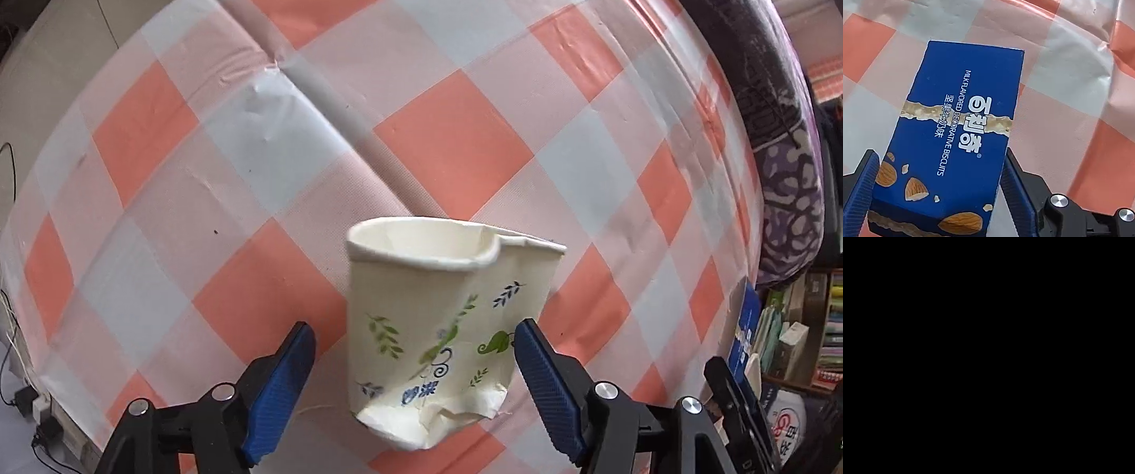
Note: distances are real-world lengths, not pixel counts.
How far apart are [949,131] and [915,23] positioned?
121mm

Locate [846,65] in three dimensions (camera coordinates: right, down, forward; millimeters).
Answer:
(-117, -43, 174)

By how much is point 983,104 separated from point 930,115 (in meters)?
0.02

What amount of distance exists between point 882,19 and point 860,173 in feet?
0.51

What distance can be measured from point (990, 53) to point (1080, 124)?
8.1 cm

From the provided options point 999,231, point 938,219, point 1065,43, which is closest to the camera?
point 938,219

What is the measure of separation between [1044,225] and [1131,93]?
0.462 ft

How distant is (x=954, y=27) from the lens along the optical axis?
179mm

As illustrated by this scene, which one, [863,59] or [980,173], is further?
[863,59]

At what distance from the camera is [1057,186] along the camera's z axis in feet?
0.49

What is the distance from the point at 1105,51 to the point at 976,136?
135 millimetres

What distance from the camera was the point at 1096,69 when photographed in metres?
0.17

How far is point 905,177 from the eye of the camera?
9.7 cm

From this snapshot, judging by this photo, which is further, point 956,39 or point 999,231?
point 956,39

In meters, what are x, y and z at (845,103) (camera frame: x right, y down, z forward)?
(-0.110, -0.010, 0.165)

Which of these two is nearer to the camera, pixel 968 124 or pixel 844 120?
pixel 968 124

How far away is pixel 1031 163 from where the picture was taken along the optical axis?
0.504 ft

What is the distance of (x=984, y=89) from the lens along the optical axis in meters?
0.11

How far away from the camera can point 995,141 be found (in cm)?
10.3

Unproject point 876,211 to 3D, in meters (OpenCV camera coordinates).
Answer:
(-0.049, 0.044, 0.097)

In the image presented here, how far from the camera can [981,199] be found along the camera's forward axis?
0.09 metres

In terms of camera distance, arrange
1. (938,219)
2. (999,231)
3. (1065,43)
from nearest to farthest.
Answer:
(938,219) → (999,231) → (1065,43)

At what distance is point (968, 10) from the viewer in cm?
18.1
